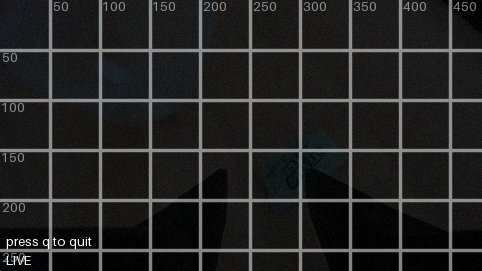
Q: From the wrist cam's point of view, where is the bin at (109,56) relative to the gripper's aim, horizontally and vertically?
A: 4.4 in to the left, 1.9 in up.
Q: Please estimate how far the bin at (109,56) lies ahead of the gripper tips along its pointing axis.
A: About 3.8 in.
